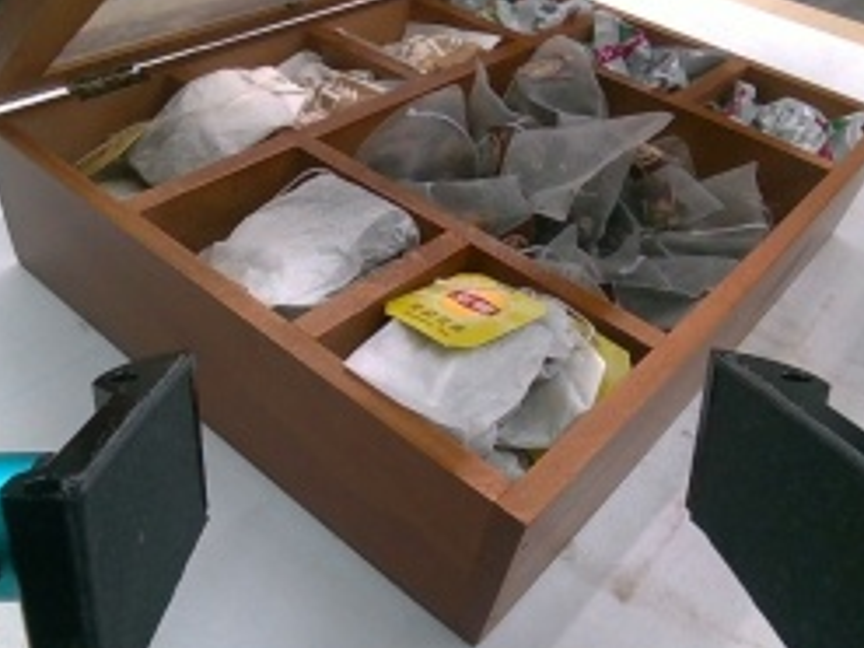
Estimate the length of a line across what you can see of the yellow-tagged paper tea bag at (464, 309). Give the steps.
True size ≈ 3.7 cm
Opposite edges: (386, 309), (543, 309)
Apparent size = 543 - 386 = 157 px
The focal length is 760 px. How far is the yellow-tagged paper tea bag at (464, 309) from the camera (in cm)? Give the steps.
Depth = focal length * true size / apparent size = 760 * 3.7 / 157 = 17.9 cm
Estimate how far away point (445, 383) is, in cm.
15.9
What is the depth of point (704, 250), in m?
0.232
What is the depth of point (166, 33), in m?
0.254
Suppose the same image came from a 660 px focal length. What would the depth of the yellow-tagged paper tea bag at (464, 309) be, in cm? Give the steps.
Depth = focal length * true size / apparent size = 660 * 3.7 / 157 = 15.6 cm
